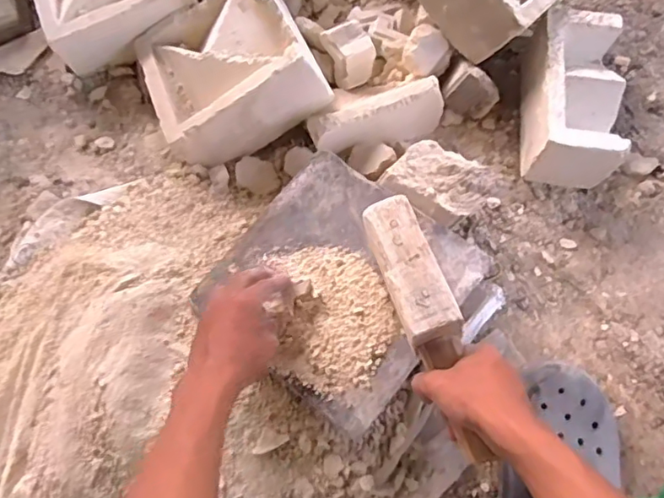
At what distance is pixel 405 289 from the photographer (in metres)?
0.519

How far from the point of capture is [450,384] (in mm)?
491

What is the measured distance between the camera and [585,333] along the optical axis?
68.8cm

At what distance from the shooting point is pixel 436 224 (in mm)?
652

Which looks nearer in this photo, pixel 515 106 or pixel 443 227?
pixel 443 227

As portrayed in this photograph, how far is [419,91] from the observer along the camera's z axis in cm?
71.1

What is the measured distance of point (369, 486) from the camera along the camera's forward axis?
60.0 centimetres

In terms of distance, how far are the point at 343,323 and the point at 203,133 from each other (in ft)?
0.939

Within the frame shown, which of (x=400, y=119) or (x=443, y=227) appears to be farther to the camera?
(x=400, y=119)

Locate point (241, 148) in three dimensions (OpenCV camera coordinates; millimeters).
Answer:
(-115, -128, 735)

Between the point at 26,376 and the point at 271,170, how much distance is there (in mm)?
364

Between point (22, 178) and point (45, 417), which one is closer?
point (45, 417)

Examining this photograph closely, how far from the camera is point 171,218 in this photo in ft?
2.291

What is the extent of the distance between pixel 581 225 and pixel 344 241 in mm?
316

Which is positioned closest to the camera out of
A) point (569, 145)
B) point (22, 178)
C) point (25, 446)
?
point (25, 446)

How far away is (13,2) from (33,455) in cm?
61.0

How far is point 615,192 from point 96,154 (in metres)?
0.682

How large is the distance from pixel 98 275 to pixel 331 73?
40.7cm

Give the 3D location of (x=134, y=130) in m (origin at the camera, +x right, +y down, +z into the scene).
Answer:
(-0.266, -0.160, 0.776)

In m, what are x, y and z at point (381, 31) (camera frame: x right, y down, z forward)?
(0.068, -0.297, 0.791)

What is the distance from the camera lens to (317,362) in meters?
0.602

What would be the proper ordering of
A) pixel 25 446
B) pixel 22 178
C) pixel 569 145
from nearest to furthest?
pixel 25 446
pixel 569 145
pixel 22 178

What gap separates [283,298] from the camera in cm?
60.4
